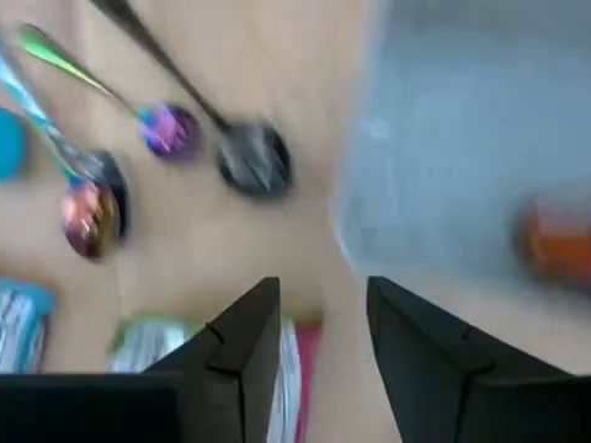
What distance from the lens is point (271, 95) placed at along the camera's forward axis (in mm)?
219

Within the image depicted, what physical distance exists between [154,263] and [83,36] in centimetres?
13.8

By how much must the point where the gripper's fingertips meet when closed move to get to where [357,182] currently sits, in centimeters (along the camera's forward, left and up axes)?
(10.8, -2.6, 4.0)

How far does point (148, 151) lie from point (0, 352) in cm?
13.7

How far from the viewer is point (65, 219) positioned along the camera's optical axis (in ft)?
0.676

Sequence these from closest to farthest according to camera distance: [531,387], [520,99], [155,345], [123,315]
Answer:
[531,387]
[155,345]
[520,99]
[123,315]

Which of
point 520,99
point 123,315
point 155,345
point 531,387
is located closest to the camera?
point 531,387

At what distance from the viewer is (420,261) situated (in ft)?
0.708

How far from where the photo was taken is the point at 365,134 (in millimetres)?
216

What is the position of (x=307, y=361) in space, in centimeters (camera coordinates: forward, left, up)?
(20.7, -0.6, -7.3)

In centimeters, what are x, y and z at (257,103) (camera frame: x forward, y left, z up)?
(22.0, 2.1, 6.5)

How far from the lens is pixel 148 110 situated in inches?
8.68

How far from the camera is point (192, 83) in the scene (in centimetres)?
22.2

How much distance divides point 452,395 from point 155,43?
0.228m

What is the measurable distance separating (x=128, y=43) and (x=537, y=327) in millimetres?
274

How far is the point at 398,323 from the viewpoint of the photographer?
8.3cm

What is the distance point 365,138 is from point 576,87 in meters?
0.110

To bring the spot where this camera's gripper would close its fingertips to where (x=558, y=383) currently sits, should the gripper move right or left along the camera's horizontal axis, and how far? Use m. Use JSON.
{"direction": "right", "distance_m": 0.020}

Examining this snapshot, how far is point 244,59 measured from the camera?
0.219 m

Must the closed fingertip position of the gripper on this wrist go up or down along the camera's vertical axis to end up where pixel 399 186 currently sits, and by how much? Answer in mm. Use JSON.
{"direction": "up", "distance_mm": 38}

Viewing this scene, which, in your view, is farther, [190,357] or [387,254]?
[387,254]

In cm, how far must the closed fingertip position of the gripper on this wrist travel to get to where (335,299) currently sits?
11.4

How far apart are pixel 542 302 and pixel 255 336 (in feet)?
0.654

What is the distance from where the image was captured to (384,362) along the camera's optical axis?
9.2 cm

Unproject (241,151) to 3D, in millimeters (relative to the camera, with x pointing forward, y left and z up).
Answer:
(208, 28, 36)

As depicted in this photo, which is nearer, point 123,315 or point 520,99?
point 520,99
